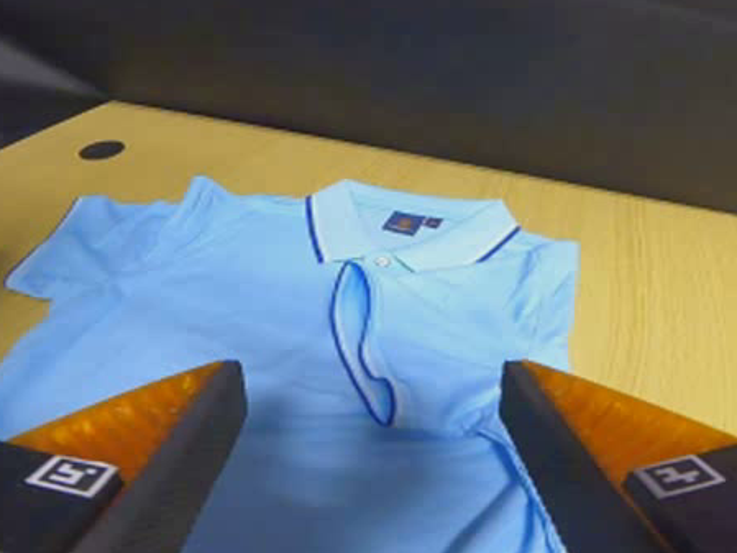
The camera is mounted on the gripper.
<question>The spot at pixel 17,329 and the spot at pixel 161,201: distance in centimetres? Roughly is fine.</question>
<answer>Somewhere around 20 cm.</answer>
<question>Please compare the spot at pixel 553,484 and the spot at pixel 28,148 and say which is nearer to the camera.</question>
<answer>The spot at pixel 553,484 is closest.</answer>
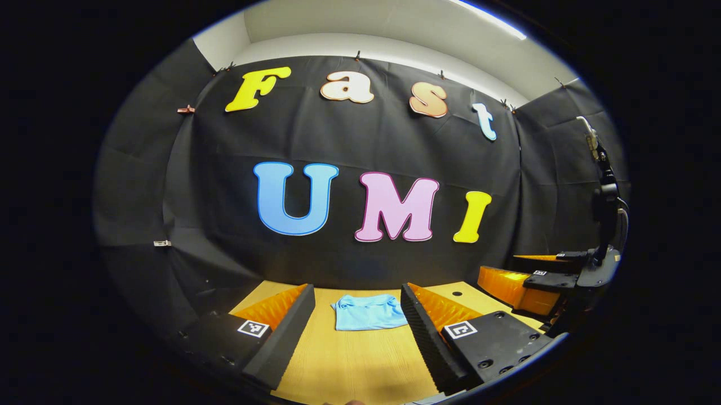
<question>The spot at pixel 281,212 and the light-blue shirt located at 369,313: distance in centimetres? Roughly is fine.</question>
<answer>Somewhere around 58 cm.</answer>
<question>Please compare the spot at pixel 395,238 and the spot at pixel 281,212 and say which is nearer to the camera.</question>
<answer>The spot at pixel 281,212 is closest.</answer>
